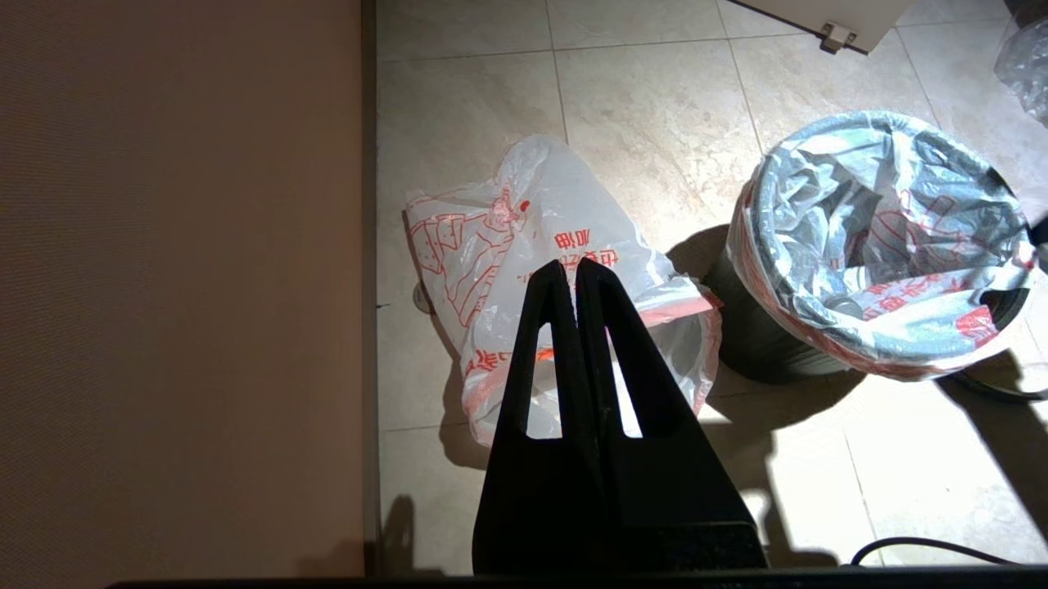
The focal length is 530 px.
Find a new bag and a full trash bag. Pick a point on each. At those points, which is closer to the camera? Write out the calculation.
New bag: pixel (513, 257), depth ≈ 57.5 cm
Full trash bag: pixel (910, 302), depth ≈ 45.2 cm
Compare the depths: 45.2 < 57.5
Answer: full trash bag
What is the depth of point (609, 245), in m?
0.63
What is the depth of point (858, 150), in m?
0.52
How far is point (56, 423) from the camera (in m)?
0.16
